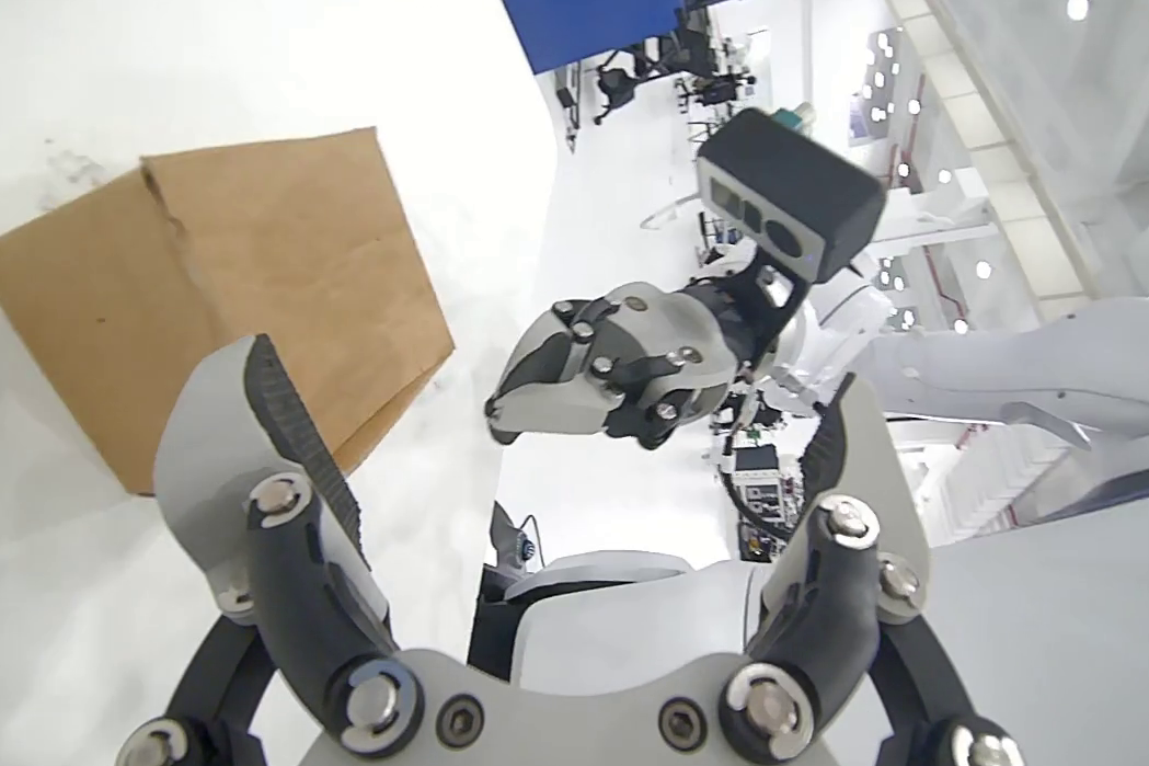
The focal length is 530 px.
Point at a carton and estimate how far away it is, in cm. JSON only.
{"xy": [215, 279], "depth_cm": 11.8}
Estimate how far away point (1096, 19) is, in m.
4.496
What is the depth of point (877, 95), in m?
6.527
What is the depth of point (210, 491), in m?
0.083
